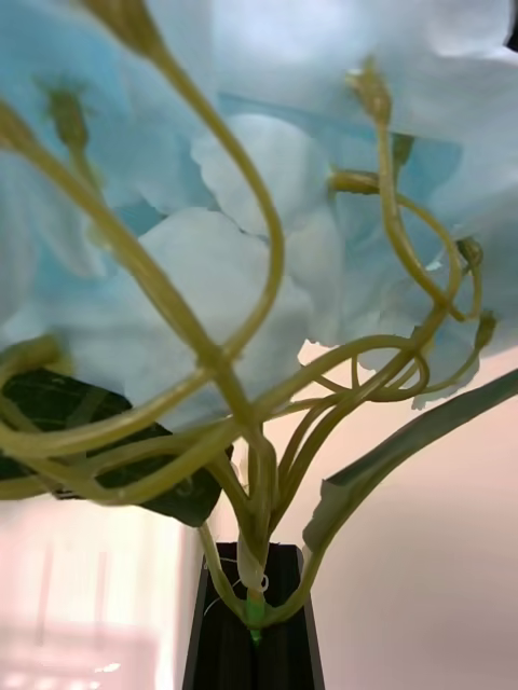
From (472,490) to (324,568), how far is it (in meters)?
0.126

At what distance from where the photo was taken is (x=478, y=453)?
32.0cm

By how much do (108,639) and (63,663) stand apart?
0.037 meters

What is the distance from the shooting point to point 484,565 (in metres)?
0.302

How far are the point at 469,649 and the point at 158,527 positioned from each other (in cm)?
24.0

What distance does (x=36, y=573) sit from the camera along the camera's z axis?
0.338m

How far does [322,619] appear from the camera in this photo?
1.014 ft

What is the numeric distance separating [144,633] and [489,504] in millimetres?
276

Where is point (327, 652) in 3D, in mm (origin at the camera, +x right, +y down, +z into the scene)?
(51, 223, 303)

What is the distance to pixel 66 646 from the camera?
320 mm

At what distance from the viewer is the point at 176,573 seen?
325mm

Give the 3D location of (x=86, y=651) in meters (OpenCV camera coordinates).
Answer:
(-0.128, 0.233, 0.317)

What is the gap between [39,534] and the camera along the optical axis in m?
0.346

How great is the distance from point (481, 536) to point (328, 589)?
0.119m

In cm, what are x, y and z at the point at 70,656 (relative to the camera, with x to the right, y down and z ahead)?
(-14.1, 23.6, 31.7)

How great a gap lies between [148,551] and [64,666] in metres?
0.101

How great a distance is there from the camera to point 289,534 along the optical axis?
0.326 meters

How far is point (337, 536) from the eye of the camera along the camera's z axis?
32.3 cm
